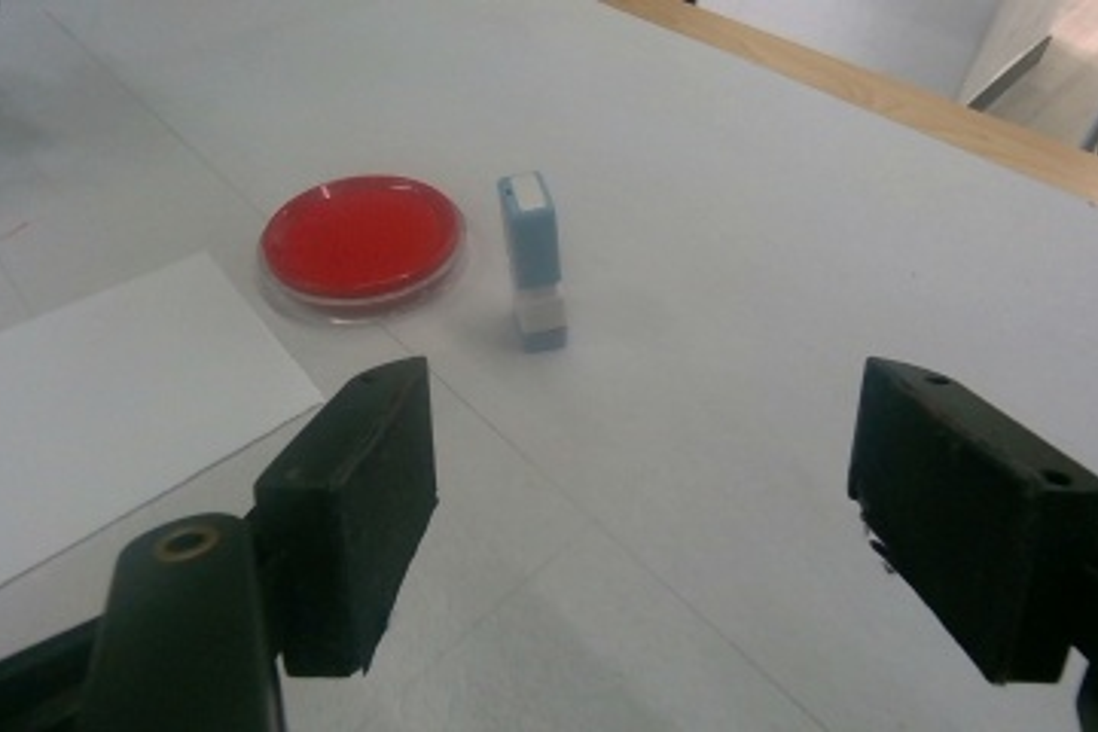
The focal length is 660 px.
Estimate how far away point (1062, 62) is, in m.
2.029
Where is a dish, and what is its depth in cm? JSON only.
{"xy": [364, 236], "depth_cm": 26.1}
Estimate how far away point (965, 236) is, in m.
0.295
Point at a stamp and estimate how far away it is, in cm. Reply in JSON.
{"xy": [529, 260], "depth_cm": 20.7}
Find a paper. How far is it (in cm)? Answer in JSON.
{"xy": [74, 413], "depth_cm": 21.4}
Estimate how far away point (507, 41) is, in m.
0.420
